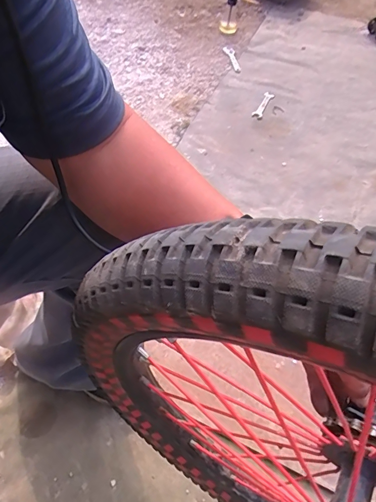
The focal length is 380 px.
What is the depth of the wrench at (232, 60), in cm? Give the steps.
Opposite edges: (225, 46), (240, 72)
Real size parallel to the image plane ≈ 12.7 cm
Size in pixels = sqrt((240 - 225)^2 + (72 - 46)^2) = 30 px
Depth = focal length * real size / size in pixels = 380 * 12.7 / 30 = 160.9 cm
